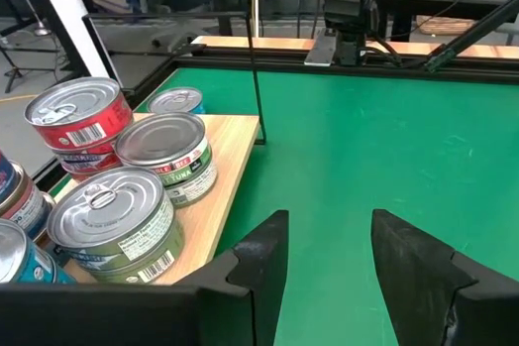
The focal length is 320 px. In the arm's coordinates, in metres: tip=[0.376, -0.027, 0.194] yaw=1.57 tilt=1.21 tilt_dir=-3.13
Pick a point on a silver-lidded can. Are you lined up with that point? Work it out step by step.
Silver-lidded can: at (110, 222)
Where the gripper would land if it went straight down: below the picture
Gap right in the picture ~ -0.156 m
Gap up in the picture ~ 0.084 m
Picture right, in the arm's axes = (cos(yaw), sin(yaw)) = (cos(1.57), sin(1.57)) = (0.001, 1.000)
Picture up, in the arm's axes = (-sin(yaw), cos(yaw)) = (-1.000, 0.001)
Move = gap right * picture right + gap up * picture up = -0.156 * (0.001, 1.000) + 0.084 * (-1.000, 0.001) = (-0.084, -0.156) m
Goal = tip + move = (0.376, -0.027) + (-0.084, -0.156) = (0.292, -0.183) m
Distance to move = sqrt((-0.084)**2 + (-0.156)**2) = 0.177 m
Lined up (within 0.02 m)? 0.177 >= 0.02, so no
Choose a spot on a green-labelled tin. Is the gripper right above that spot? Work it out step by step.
Green-labelled tin: at (143, 272)
Where the gripper would land if it went straight down: below the picture
Gap right in the picture ~ -0.142 m
Gap up in the picture ~ 0.068 m
Picture right, in the arm's axes = (cos(yaw), sin(yaw)) = (cos(1.57), sin(1.57)) = (0.001, 1.000)
Picture up, in the arm's axes = (-sin(yaw), cos(yaw)) = (-1.000, 0.001)
Move = gap right * picture right + gap up * picture up = -0.142 * (0.001, 1.000) + 0.068 * (-1.000, 0.001) = (-0.068, -0.142) m
Goal = tip + move = (0.376, -0.027) + (-0.068, -0.142) = (0.308, -0.169) m
Distance to move = sqrt((-0.068)**2 + (-0.142)**2) = 0.157 m
Lined up (within 0.02 m)? 0.157 >= 0.02, so no
